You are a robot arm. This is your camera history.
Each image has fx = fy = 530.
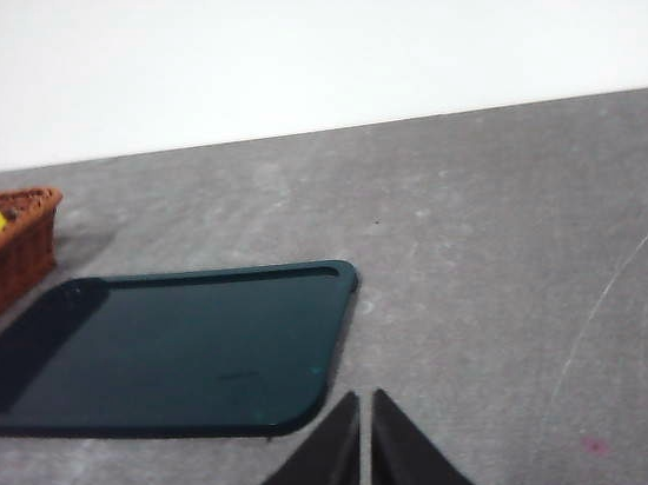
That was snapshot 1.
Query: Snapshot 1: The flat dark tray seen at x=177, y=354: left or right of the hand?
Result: Left.
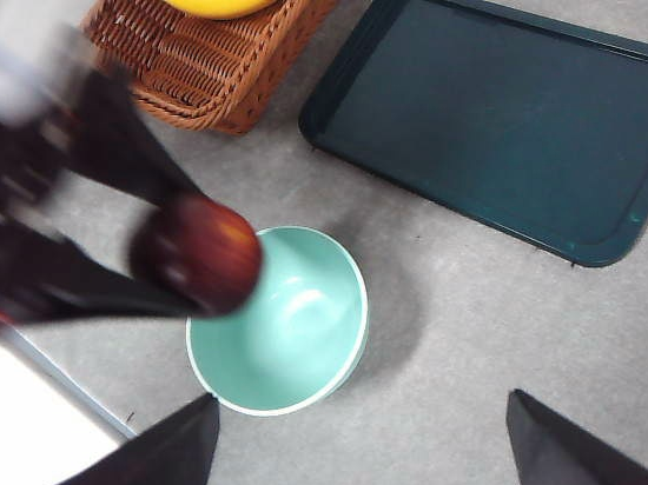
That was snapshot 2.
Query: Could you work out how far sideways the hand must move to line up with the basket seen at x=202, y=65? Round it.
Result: 6 inches left.
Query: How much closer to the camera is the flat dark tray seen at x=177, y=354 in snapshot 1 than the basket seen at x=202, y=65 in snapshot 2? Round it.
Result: 5 inches.
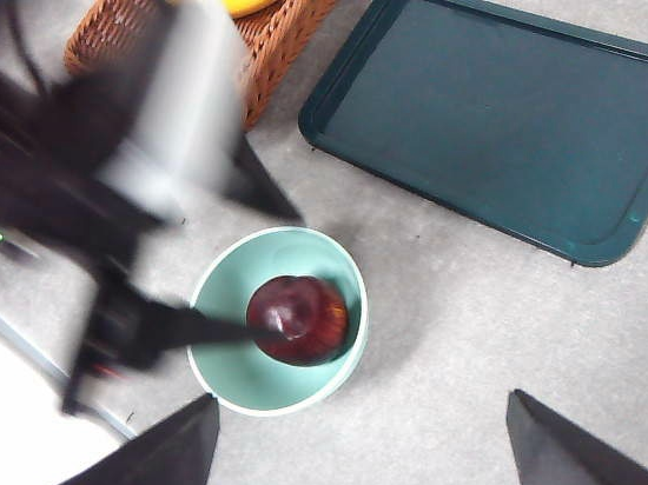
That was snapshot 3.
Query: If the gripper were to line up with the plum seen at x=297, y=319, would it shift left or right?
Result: Left.
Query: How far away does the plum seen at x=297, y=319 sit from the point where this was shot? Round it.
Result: 12 inches.
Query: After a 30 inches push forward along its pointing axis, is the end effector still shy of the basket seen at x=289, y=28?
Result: Nope.
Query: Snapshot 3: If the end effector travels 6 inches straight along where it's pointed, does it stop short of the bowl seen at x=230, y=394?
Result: Yep.
